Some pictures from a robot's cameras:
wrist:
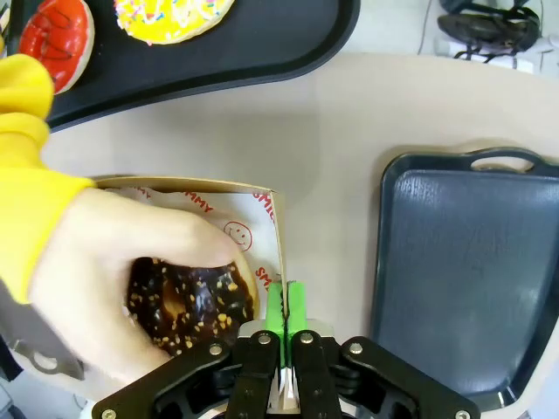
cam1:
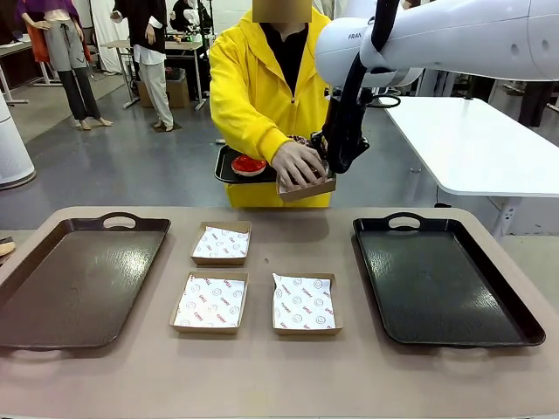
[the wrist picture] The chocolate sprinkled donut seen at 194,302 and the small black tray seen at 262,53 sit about 25.4 cm from each other.
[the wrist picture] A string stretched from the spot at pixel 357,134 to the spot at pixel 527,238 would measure 24.9 cm.
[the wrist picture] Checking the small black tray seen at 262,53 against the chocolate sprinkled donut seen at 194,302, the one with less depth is the chocolate sprinkled donut.
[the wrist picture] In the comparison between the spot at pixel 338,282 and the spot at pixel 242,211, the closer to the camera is the spot at pixel 242,211.
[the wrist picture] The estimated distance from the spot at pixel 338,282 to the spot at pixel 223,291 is 23.3 cm.
